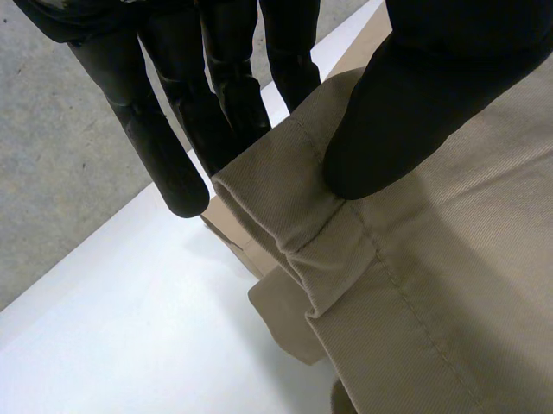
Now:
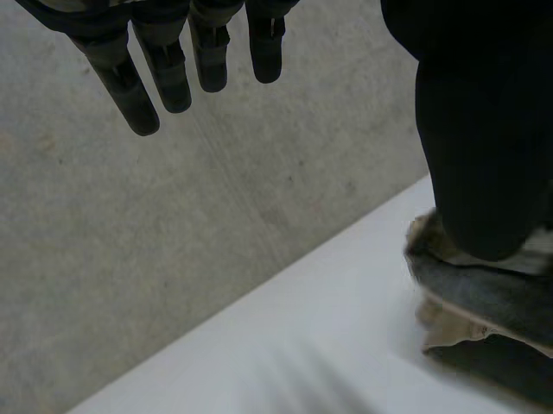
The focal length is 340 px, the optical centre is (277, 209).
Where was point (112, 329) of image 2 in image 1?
[37, 217]
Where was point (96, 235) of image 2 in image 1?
out of view
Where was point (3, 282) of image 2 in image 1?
out of view
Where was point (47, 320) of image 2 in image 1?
out of view
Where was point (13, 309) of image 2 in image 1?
out of view
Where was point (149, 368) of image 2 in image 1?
[88, 247]
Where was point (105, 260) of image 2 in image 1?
[3, 146]
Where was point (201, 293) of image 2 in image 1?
[125, 170]
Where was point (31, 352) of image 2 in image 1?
out of view
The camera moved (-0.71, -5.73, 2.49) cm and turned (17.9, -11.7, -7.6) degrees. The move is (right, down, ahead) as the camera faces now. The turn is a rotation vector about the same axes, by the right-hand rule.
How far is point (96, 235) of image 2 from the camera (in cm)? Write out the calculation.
In image 1: out of view, so can't triangulate
Depth by eye ≈ 58.4 cm
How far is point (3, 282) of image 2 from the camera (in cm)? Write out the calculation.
In image 1: out of view, so can't triangulate
Depth by eye ≈ 54.6 cm
